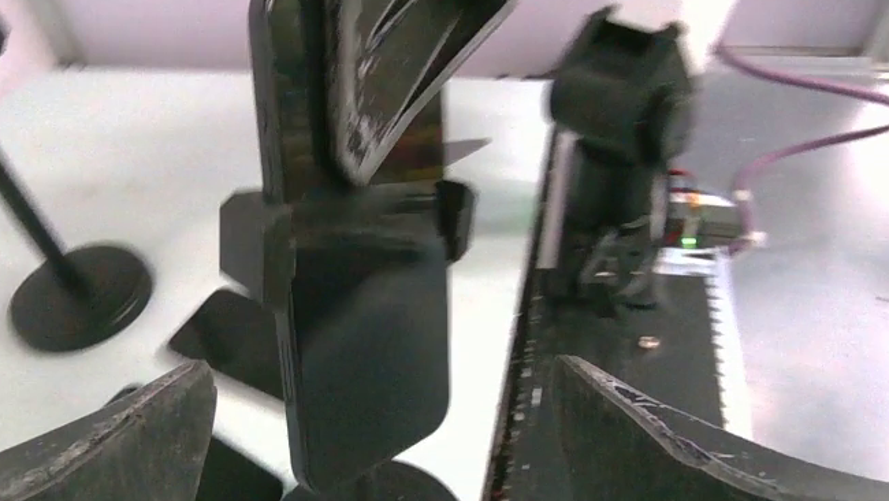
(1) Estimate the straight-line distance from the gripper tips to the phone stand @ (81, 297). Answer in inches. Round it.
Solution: 15 inches.
